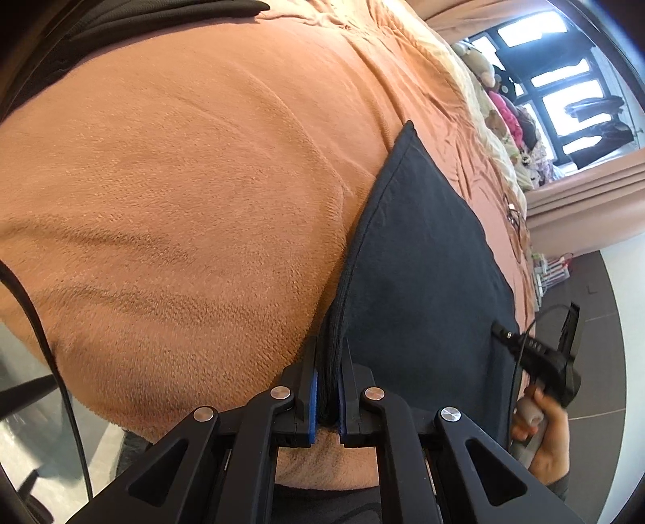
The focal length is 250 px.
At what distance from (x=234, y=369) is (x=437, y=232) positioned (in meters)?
0.230

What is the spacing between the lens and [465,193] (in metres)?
0.401

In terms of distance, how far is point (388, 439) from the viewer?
0.055 meters

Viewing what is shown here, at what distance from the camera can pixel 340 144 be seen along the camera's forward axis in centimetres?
17.7

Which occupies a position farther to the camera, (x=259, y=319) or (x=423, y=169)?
(x=423, y=169)

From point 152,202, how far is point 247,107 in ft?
0.303

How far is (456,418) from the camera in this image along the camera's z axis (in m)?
0.060

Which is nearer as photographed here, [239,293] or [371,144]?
[239,293]

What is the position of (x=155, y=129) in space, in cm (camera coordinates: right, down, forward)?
(-8.8, -7.8, 9.0)

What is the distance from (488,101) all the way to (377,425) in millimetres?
1796

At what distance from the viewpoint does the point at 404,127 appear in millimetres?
263

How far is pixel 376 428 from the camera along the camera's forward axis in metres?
0.065

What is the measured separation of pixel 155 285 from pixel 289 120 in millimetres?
139

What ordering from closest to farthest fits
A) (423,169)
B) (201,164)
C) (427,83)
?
(201,164) → (423,169) → (427,83)

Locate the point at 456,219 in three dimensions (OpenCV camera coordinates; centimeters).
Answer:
(17.9, -8.0, 29.2)

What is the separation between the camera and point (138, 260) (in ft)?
0.264

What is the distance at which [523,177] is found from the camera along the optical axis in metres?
1.205
